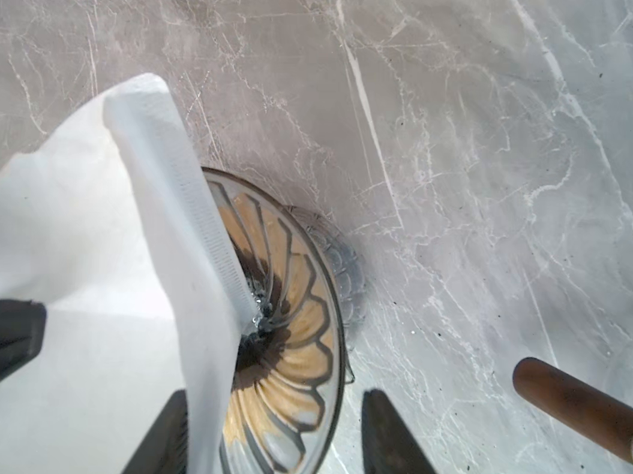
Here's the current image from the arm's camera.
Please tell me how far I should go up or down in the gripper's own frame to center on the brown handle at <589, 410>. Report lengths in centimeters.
Down by 8.4 centimeters
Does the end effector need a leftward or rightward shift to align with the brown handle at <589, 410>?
Right
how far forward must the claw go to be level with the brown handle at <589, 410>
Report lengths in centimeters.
Roughly 5.8 centimeters
